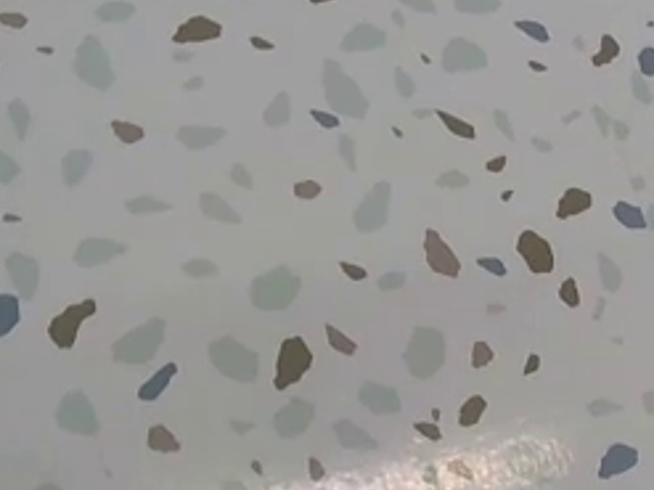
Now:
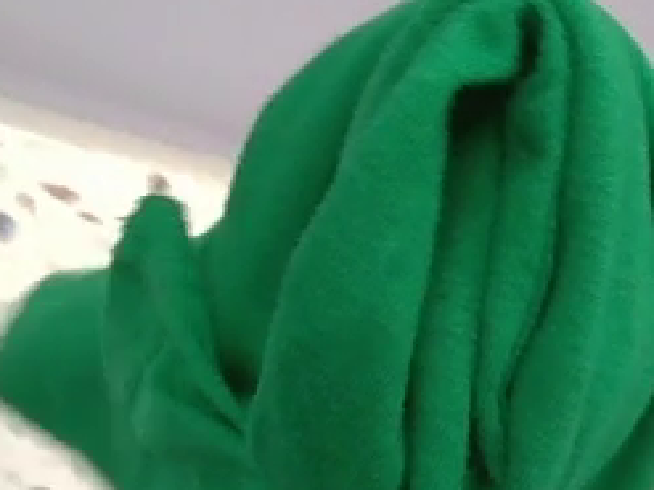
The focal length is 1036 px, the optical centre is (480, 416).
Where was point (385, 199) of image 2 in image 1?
out of view
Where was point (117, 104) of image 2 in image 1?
out of view
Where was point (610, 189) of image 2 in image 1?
out of view
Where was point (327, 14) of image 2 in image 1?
out of view
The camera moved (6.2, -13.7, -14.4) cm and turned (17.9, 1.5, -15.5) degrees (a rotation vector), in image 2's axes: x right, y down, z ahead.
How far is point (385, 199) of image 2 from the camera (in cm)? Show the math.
In image 1: out of view, so can't triangulate
Estimated depth ≈ 12.0 cm
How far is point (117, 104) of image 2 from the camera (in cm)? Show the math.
In image 1: out of view, so can't triangulate
Estimated depth ≈ 65.2 cm
